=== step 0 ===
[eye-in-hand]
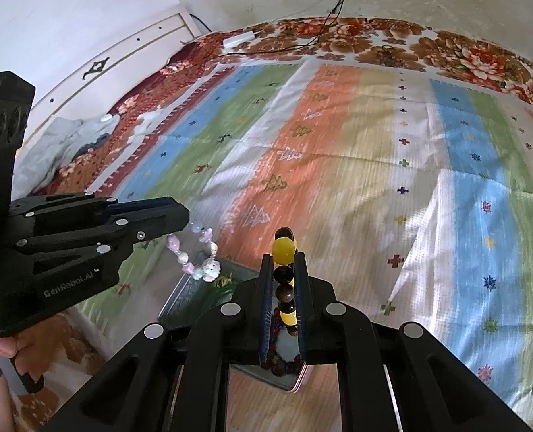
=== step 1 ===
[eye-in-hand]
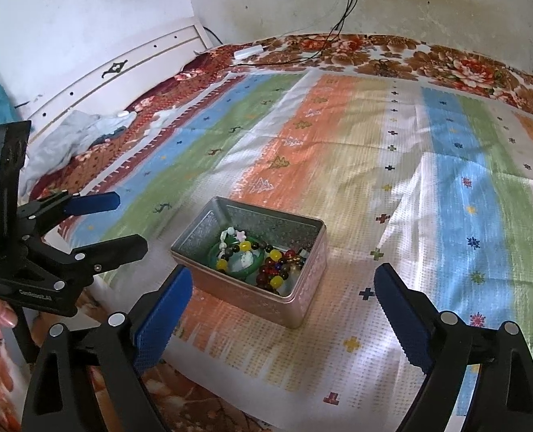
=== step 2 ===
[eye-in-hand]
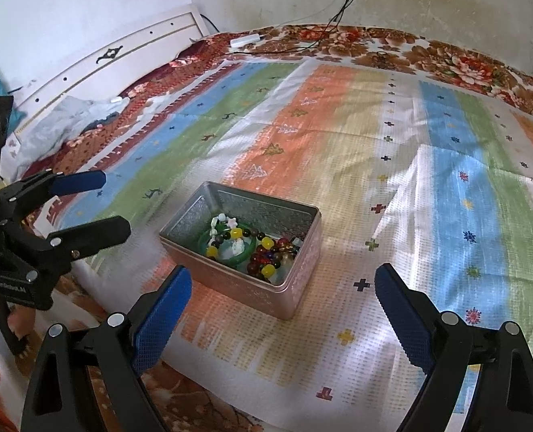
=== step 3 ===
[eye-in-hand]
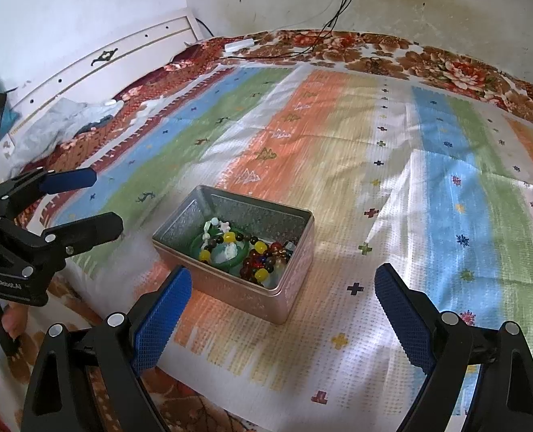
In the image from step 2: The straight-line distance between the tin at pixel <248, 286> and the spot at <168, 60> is 1214 millimetres.
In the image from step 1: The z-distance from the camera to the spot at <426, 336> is 61 millimetres.
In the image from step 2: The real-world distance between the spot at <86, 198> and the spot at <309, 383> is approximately 489 millimetres.
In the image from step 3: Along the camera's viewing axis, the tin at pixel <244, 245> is 279 millimetres out.
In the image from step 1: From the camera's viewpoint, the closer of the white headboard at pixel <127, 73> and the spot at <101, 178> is the spot at <101, 178>.
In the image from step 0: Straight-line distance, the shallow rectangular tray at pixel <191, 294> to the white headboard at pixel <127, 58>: 1093 millimetres.
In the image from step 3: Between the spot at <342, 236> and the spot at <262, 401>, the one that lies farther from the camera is the spot at <342, 236>.
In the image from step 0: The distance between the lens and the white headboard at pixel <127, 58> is 794 millimetres.
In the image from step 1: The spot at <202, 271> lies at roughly 225 millimetres from the camera.
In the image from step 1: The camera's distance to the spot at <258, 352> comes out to 216 millimetres.
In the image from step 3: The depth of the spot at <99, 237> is 119 millimetres.
